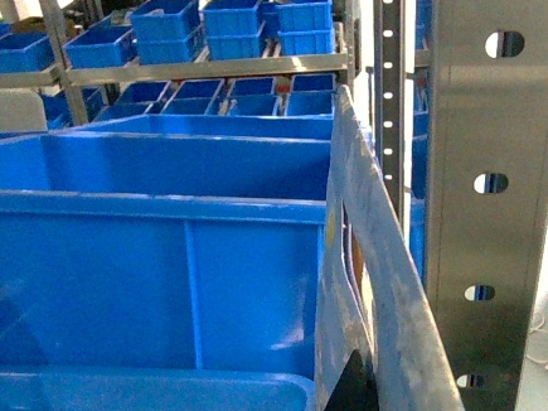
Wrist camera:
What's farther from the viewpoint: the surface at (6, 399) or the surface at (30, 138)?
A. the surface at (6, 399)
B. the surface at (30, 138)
B.
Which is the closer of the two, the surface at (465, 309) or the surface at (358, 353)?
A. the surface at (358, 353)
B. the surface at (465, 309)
A.
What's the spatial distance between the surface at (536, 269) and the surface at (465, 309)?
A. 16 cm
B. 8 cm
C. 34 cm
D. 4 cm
D.
